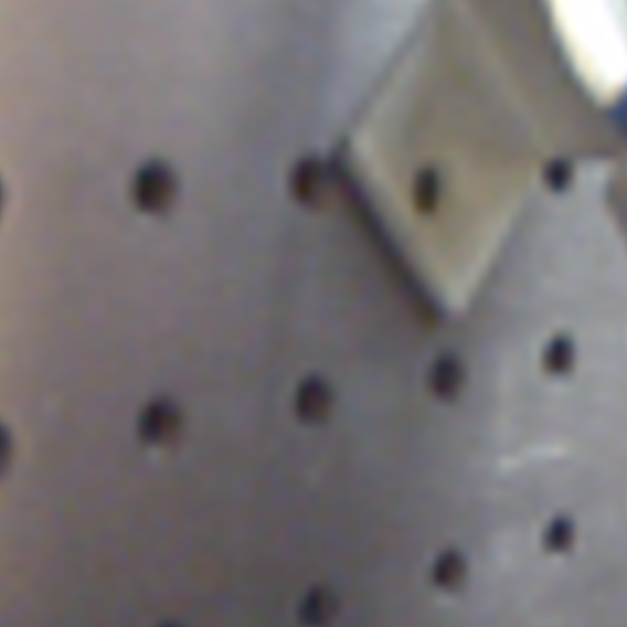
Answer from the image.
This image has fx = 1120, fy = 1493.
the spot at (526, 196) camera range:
175 mm
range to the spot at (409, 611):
173 mm
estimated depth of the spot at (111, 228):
144 mm
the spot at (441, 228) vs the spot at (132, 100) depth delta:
22 mm
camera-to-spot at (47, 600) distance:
143 mm
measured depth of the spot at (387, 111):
161 mm
